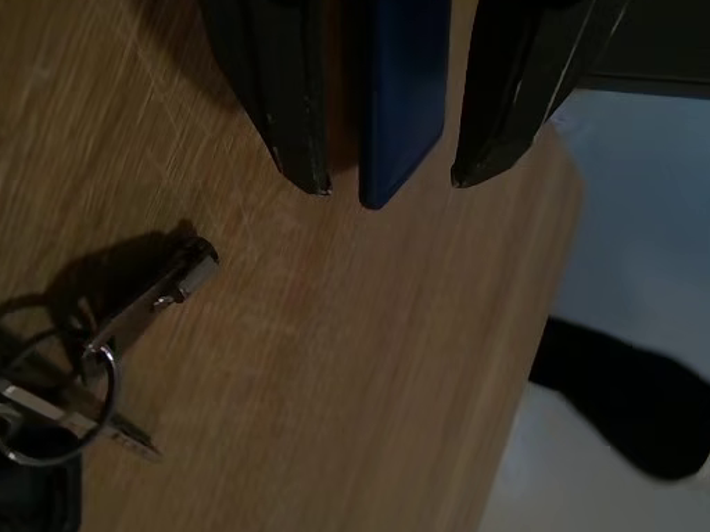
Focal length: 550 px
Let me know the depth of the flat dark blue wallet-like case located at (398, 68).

13.3 cm

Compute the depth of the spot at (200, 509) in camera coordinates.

14.0 cm

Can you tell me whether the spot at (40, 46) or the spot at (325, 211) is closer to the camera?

The spot at (40, 46)

